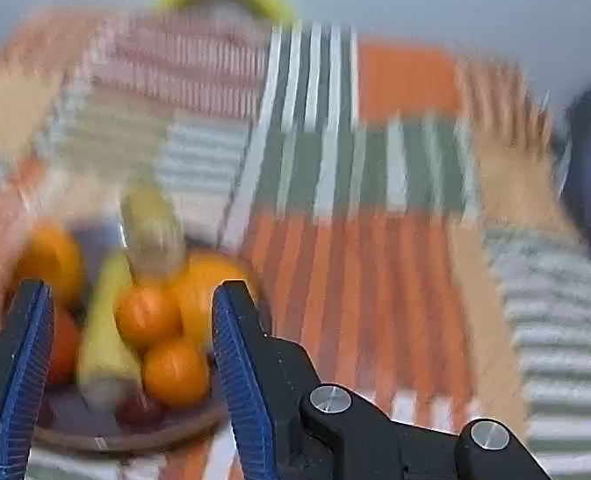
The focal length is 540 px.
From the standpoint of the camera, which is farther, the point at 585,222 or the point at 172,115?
the point at 585,222

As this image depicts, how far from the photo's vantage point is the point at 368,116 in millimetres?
538

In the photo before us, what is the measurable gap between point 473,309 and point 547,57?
120.3cm

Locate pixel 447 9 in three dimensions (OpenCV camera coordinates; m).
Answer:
(0.415, -0.549, 1.252)

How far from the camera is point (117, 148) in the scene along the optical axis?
48.7cm

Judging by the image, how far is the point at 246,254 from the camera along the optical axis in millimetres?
416

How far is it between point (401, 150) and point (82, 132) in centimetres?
30.5

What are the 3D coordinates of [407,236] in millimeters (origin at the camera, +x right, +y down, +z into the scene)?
(91, -1, 433)

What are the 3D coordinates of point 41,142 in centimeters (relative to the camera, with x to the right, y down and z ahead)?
(-24.1, -9.2, 47.2)

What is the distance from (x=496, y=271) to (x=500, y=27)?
1089 mm

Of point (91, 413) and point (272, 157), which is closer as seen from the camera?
point (91, 413)

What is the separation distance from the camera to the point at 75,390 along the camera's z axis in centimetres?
27.9

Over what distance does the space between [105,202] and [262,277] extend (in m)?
0.16

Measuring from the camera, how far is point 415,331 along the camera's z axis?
35.1 centimetres

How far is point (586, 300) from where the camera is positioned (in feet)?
1.32

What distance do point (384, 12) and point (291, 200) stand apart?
99.0 centimetres

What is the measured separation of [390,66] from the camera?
58.0cm

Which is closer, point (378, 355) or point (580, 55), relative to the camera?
point (378, 355)

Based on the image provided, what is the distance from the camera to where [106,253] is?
359 millimetres

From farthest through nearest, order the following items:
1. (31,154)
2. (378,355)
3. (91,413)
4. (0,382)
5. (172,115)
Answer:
(172,115)
(31,154)
(378,355)
(91,413)
(0,382)

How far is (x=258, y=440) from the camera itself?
0.265 ft

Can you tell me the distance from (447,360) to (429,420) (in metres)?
0.05

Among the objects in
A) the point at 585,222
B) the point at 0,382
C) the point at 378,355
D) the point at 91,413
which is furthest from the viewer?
the point at 585,222
